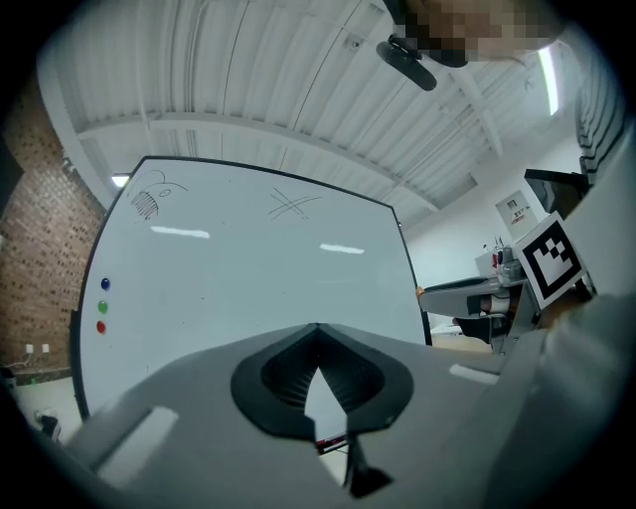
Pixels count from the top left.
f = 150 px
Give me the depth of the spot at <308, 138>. Depth: 58.5 inches.
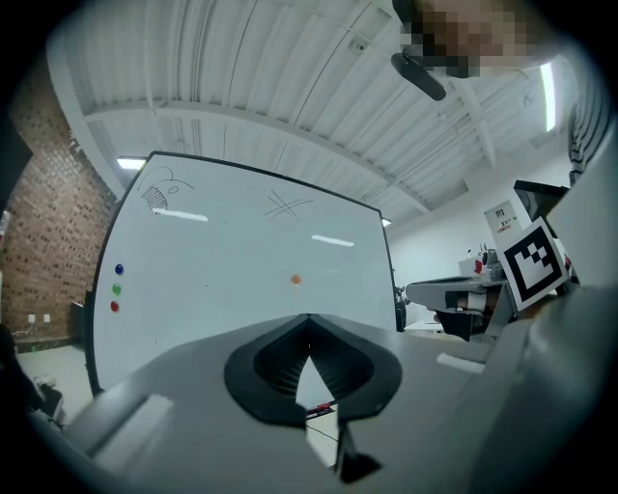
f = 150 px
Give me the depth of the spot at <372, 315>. Depth: 22.2 inches.
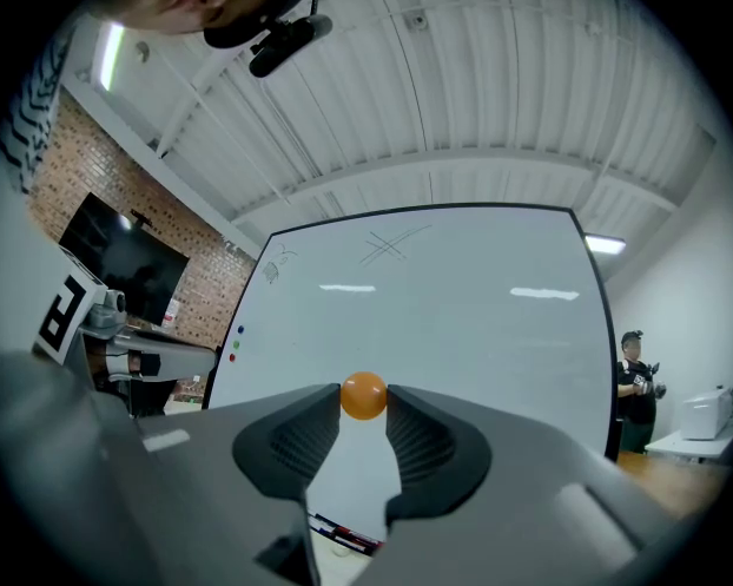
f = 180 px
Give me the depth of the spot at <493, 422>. Depth: 1.9 inches.
